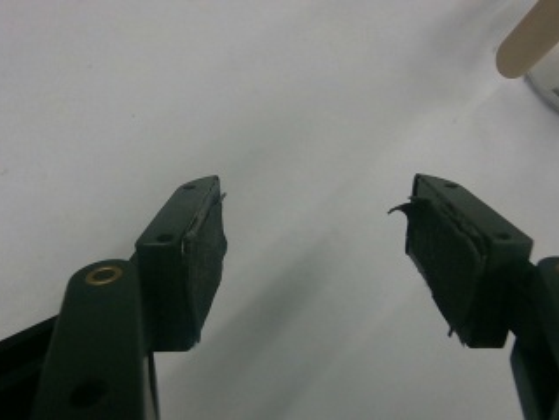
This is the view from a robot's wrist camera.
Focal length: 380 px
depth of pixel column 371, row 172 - 16.9cm
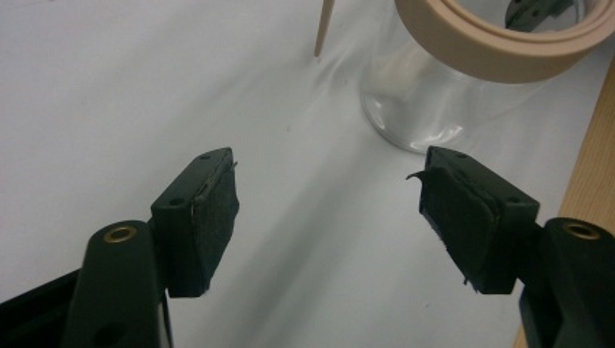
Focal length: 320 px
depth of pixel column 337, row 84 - 20.1cm
